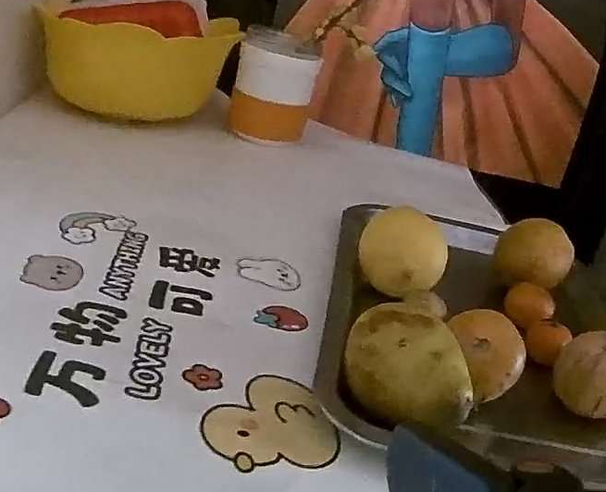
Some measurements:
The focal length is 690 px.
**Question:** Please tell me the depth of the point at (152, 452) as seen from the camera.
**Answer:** About 25.0 centimetres.

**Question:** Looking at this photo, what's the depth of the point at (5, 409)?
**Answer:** Approximately 24.6 centimetres.

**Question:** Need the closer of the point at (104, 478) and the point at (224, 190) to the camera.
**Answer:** The point at (104, 478), it seems.

